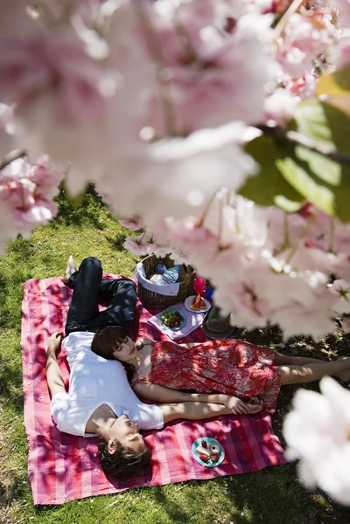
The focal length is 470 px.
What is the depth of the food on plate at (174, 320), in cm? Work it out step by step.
Endpoints: (160, 319), (184, 319)
Actual span: about 17.9 cm
Span in the image = 184 - 160 = 24 px
Distance = focal length * actual span / span in the image = 470 * 17.9 / 24 = 350.5 cm
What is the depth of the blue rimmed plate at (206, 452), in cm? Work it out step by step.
Endpoints: (191, 452), (225, 452)
Actual span: about 20.2 cm
Span in the image = 225 - 191 = 34 px
Distance = focal length * actual span / span in the image = 470 * 20.2 / 34 = 279.2 cm
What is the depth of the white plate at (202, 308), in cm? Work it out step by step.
Endpoints: (183, 304), (210, 304)
Actual span: about 20.9 cm
Span in the image = 210 - 183 = 27 px
Distance = focal length * actual span / span in the image = 470 * 20.9 / 27 = 363.8 cm
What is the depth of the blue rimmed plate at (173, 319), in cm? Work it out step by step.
Endpoints: (160, 319), (186, 319)
Actual span: about 19.7 cm
Span in the image = 186 - 160 = 26 px
Distance = focal length * actual span / span in the image = 470 * 19.7 / 26 = 356.1 cm
